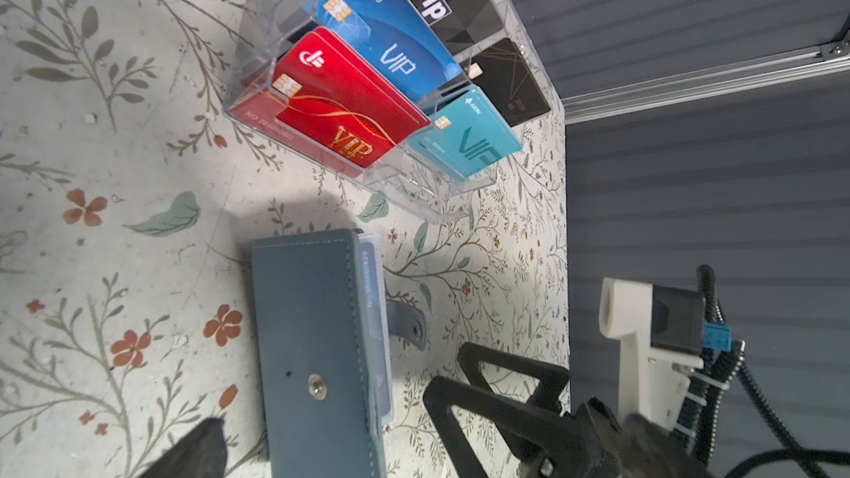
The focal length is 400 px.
What displacement of the blue-grey card holder at (319,401), in camera-frame left/right, up/down and forward/back, would make it coincide with the blue credit card at (366,10)? Report lengths in mm. No need to be exact. Answer: right by 16 mm, up by 157 mm and forward by 23 mm
gripper needs to avoid the red credit card at (346,109) — move left or right? Answer: right
If someone slid the red credit card at (346,109) over to the blue credit card at (366,10), would it travel up or down in the frame? Answer: up
Looking at this image, if the gripper moves 300 mm forward, will the fingertips stop short of the red credit card at (346,109)? Answer: no
